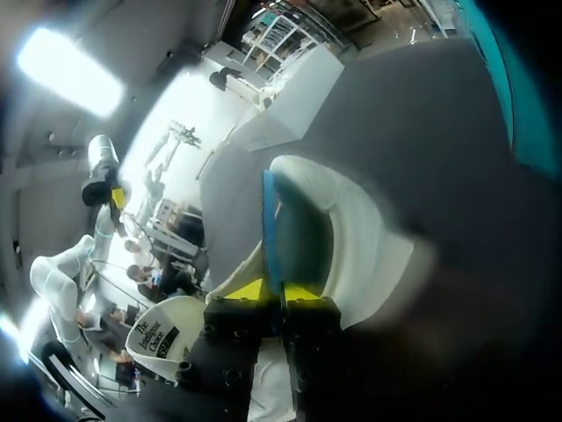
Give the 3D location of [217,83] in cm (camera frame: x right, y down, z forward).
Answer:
(-144.5, -319.8, 362.6)

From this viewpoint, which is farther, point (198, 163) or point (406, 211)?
point (198, 163)

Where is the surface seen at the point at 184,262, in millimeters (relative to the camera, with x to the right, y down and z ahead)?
(-1061, 575, 1935)

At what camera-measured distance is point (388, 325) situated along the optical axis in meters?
0.11

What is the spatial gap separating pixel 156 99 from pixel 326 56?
15.466ft

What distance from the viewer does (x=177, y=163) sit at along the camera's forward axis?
12.647ft

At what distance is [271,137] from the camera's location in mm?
447

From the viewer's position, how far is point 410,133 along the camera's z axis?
0.16m

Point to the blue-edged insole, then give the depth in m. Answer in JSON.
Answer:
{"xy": [270, 224], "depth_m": 0.108}

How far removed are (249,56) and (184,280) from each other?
515.2cm

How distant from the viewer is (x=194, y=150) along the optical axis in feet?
13.05

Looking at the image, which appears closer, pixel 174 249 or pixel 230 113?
pixel 174 249

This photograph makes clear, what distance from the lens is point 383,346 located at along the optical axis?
9.9 cm

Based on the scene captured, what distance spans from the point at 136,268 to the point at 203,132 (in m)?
3.42

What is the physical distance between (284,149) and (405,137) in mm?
294

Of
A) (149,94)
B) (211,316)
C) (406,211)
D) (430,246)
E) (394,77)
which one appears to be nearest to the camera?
(211,316)

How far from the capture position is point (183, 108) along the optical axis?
356.1 centimetres

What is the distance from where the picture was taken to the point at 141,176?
45.39 inches
